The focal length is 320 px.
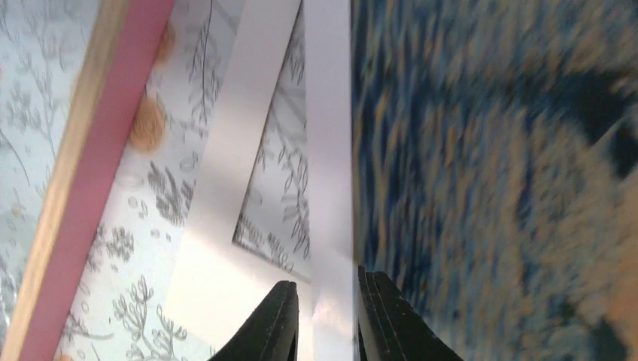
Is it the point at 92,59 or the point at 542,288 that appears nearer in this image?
the point at 542,288

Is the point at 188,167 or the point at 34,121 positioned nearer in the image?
the point at 188,167

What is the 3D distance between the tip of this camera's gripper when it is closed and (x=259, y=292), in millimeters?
51

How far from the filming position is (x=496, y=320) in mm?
101

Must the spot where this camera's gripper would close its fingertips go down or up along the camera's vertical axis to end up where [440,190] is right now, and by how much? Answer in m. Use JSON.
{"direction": "up", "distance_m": 0.032}

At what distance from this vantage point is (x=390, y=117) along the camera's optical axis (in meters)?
0.110

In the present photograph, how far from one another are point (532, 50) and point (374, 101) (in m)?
0.048

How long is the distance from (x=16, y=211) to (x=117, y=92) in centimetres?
13.5

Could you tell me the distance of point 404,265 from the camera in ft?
0.365

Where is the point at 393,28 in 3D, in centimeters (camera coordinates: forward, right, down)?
(10.8, 2.5, -5.2)

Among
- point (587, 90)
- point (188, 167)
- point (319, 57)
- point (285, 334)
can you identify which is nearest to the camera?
point (285, 334)

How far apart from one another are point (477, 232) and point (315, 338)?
0.073 metres

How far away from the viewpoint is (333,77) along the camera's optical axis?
0.118 meters

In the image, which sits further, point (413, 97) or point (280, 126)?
point (280, 126)

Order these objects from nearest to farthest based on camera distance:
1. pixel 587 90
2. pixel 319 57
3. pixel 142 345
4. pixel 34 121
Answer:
pixel 587 90 < pixel 319 57 < pixel 142 345 < pixel 34 121

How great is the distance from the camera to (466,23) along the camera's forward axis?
0.325 ft

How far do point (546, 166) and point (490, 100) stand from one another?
0.083ft

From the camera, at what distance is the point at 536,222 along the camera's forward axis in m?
0.095

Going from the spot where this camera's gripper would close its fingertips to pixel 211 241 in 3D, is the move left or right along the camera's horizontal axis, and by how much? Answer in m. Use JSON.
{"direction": "left", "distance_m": 0.051}

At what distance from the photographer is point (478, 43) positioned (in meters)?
0.098

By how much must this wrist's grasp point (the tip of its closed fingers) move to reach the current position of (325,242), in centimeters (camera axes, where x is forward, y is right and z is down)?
(2.7, 0.0, -1.2)

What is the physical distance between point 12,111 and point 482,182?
27.0 centimetres

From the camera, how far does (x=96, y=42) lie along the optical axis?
0.449 ft

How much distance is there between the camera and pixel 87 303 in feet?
0.605

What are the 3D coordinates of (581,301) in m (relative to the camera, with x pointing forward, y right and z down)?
(0.092, 0.075, 0.034)

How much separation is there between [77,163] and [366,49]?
0.139 m

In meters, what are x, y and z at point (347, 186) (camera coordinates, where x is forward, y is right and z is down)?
(0.118, 0.010, 0.001)
